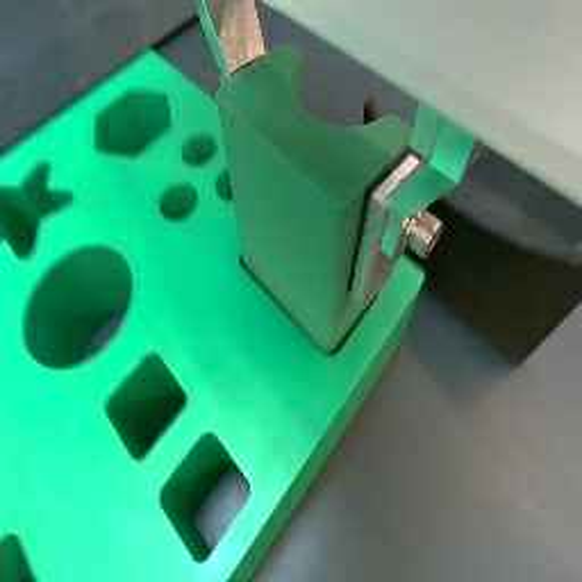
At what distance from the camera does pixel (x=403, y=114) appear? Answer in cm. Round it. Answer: Approximately 29 centimeters
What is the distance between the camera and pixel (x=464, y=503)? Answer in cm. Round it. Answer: Approximately 17 centimeters
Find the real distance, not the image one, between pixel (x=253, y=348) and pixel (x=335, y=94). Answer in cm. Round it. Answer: Approximately 22 centimeters
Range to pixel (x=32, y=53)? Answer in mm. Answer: Approximately 297 millimeters
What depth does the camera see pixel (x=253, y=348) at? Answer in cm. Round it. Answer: Approximately 16 centimeters
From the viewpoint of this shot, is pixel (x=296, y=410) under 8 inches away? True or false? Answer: True
